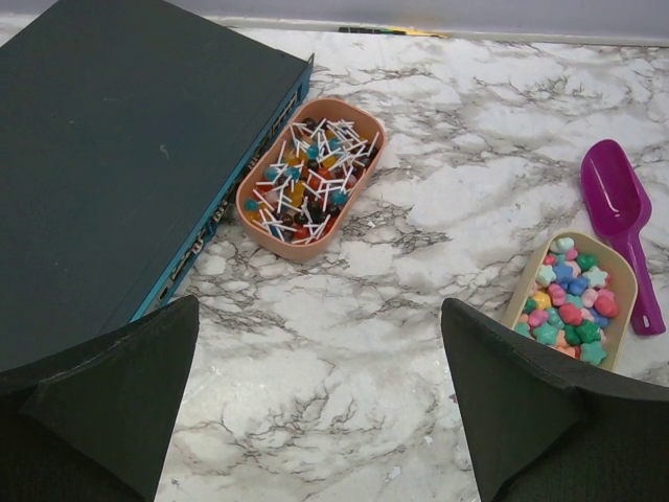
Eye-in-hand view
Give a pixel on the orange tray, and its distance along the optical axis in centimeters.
[345, 110], 46.8 cm
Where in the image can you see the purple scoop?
[622, 225]
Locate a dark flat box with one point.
[105, 157]
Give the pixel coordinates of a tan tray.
[623, 274]
